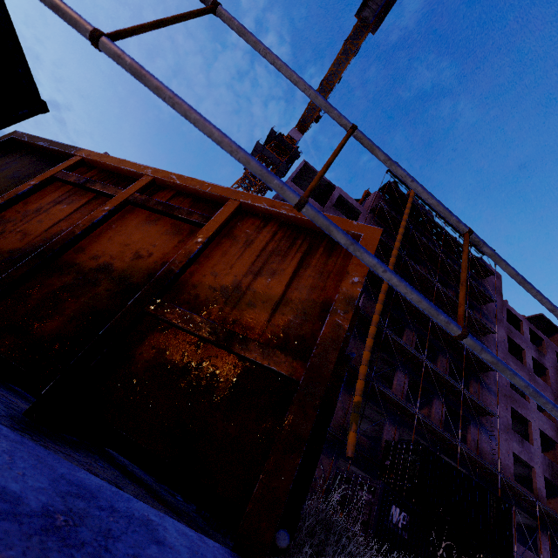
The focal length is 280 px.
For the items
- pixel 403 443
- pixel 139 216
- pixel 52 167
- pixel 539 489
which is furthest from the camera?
pixel 539 489

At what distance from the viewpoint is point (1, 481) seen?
459 millimetres

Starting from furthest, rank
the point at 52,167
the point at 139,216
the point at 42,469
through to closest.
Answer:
the point at 52,167 > the point at 139,216 > the point at 42,469

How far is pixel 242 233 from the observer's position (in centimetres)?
186

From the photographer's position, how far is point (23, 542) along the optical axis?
13.6 inches

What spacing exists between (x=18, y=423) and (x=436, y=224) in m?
34.3

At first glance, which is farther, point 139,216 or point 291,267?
point 139,216

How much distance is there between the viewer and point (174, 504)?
145cm

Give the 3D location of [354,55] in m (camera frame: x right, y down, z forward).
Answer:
(10.14, -30.06, 37.50)

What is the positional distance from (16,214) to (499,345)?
122 feet

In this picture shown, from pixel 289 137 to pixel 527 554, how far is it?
52724 mm

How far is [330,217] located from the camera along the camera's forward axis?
1840 millimetres

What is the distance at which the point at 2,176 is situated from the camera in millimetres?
2363

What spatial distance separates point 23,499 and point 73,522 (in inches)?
3.5

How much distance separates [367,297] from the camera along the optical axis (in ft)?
75.4

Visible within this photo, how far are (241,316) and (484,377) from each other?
32.1m

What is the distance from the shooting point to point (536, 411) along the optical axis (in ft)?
89.2

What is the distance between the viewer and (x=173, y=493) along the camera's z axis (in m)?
1.69

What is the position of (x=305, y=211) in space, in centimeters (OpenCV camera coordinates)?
(7, -18, 75)

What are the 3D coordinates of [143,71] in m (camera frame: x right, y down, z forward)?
(-0.33, -0.50, 0.67)

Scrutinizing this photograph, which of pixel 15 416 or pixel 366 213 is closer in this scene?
pixel 15 416

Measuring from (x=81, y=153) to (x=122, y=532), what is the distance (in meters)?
2.88

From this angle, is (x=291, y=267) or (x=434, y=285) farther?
(x=434, y=285)
